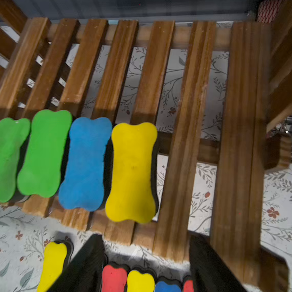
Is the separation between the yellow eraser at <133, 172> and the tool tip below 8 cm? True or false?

true

